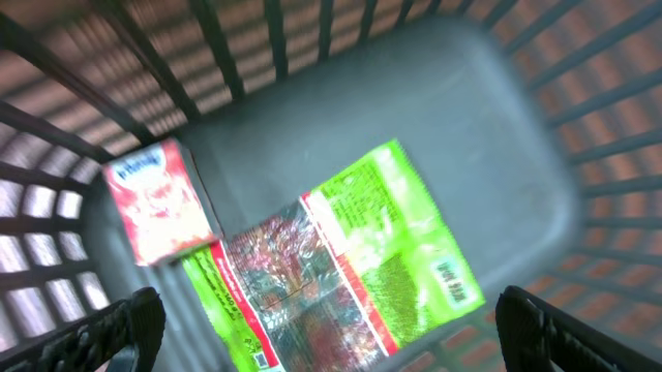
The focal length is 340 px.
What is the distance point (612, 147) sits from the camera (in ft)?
0.777

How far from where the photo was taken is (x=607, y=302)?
20.8cm

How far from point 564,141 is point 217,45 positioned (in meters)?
0.268

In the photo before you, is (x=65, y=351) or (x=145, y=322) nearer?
(x=65, y=351)

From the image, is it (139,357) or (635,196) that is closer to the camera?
(139,357)

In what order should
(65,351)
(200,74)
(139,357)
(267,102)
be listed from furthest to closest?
(267,102)
(200,74)
(139,357)
(65,351)

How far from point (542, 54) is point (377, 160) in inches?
5.90

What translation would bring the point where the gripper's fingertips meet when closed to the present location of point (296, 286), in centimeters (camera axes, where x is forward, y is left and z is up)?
(13.7, 2.3, -3.5)

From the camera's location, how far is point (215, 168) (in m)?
0.256

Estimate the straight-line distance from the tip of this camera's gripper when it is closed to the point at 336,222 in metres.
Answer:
0.145

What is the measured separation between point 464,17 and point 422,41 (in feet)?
0.130

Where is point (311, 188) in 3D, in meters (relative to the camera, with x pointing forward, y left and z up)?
(0.263, 0.015, -0.001)

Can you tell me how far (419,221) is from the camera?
249mm

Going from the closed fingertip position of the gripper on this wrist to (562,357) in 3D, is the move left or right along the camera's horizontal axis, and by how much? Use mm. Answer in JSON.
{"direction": "right", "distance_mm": 49}

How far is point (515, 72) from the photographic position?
0.278 metres

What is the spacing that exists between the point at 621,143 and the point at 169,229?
0.314 metres

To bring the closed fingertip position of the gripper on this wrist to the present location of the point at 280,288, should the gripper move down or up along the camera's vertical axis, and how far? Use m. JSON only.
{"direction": "down", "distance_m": 0.036}

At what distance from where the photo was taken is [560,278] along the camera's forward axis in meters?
0.249

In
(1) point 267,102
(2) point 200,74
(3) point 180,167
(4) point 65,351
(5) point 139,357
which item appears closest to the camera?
(4) point 65,351

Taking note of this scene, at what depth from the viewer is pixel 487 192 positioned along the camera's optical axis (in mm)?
275

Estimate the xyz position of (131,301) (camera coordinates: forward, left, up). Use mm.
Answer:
(83, 50, -28)

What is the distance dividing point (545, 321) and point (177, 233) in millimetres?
210

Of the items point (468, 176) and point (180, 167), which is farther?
point (468, 176)

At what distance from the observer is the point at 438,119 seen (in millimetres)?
280

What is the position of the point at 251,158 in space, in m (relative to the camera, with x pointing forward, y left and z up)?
(0.260, 0.062, 0.022)

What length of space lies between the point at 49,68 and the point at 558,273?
340mm

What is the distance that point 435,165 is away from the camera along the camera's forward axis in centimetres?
27.4
